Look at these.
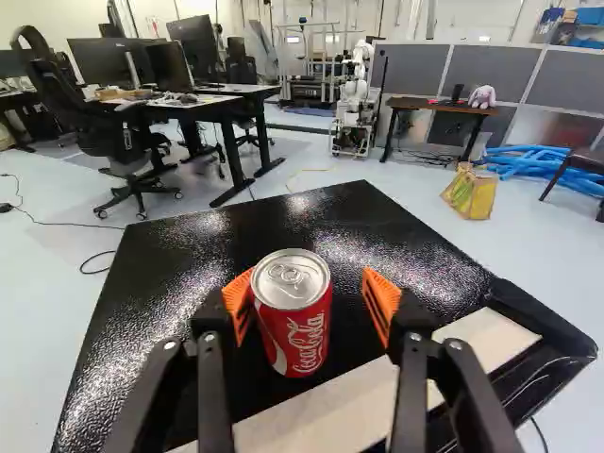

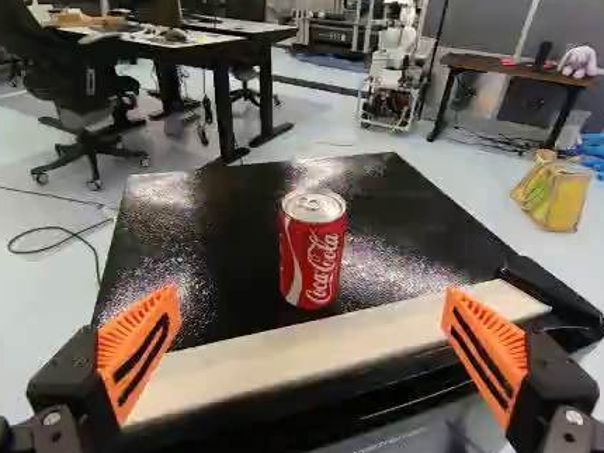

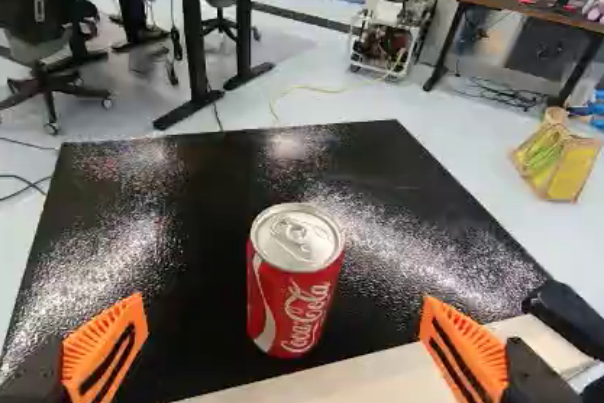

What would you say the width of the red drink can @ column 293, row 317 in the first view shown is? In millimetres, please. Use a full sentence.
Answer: The red drink can @ column 293, row 317 in the first view shown is roughly 50 millimetres across.
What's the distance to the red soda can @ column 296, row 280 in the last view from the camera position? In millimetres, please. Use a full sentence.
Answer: The red soda can @ column 296, row 280 in the last view has a depth from the camera of 192 millimetres.
